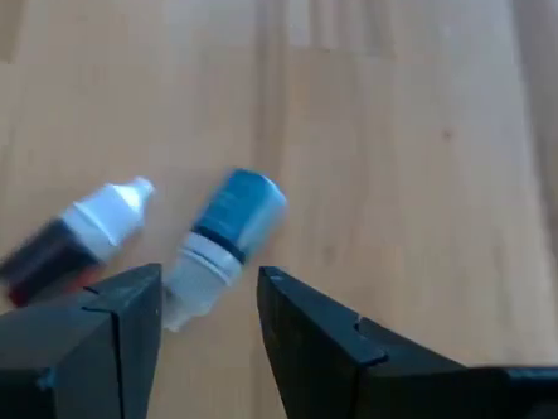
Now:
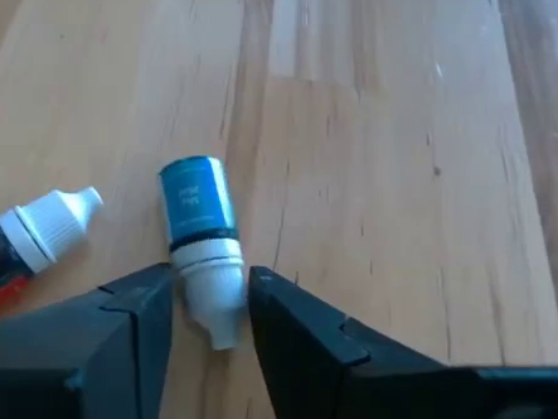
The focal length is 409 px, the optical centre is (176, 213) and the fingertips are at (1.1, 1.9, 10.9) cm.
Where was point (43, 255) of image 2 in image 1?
[108, 244]
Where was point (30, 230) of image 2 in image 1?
[94, 224]
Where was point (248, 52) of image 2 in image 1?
[267, 22]
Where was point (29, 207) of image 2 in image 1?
[90, 203]
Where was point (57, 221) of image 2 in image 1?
[116, 212]
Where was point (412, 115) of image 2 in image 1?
[423, 77]
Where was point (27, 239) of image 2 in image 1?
[91, 232]
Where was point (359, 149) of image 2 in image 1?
[376, 115]
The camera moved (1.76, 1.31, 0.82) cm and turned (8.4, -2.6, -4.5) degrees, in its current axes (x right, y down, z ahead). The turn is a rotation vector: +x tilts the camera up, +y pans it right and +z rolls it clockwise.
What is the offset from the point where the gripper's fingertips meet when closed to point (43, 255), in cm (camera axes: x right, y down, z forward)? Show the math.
Match in image 1: (108, 244)
Lens distortion: small
Corrected for the turn = (108, 244) rotated by (-8.4, 2.6, 4.5) degrees = (121, 300)
Shift in x = 121 - 43 = 78 px
Pixels from centre = 121 - 176 = -55 px
Depth = (focal length * move right - pixels from centre * move ahead) / shift = (409 * 1.76 - (-55) * 0.82) / 78 = (719.84 - (-45.1)) / 78 = 764.94 / 78 = 9.8 cm
Right of the camera = (x - centre x) * depth / focal length = (43 - 176) * 9.8 / 409 = -3.2 cm
Down from the camera = (y - centre y) * depth / focal length = (255 - 213) * 9.8 / 409 = 1.0 cm
From the fingertips = (right, down, depth) - fingertips = (-3.2, 1.0, 9.8) - (1.1, 1.9, 10.9) = (-4.3, -0.9, -1.1) cm
Would closing now pinch that exact spot? maybe
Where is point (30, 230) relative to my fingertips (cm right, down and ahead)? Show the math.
Match in image 1: (94, 224)
Lens distortion: small
Corrected for the turn = (94, 224) rotated by (-8.4, 2.6, 4.5) degrees = (109, 278)
Shift in x = 109 - 30 = 79 px
Pixels from centre = 109 - 176 = -67 px
Depth = (focal length * move right - pixels from centre * move ahead) / shift = (409 * 1.76 - (-67) * 0.82) / 79 = (719.84 - (-54.94)) / 79 = 774.78 / 79 = 9.8 cm
Right of the camera = (x - centre x) * depth / focal length = (30 - 176) * 9.8 / 409 = -3.5 cm
Down from the camera = (y - centre y) * depth / focal length = (230 - 213) * 9.8 / 409 = 0.4 cm
From the fingertips = (right, down, depth) - fingertips = (-3.5, 0.4, 9.8) - (1.1, 1.9, 10.9) = (-4.6, -1.5, -1.1) cm
Would closing now pinch that exact spot? maybe
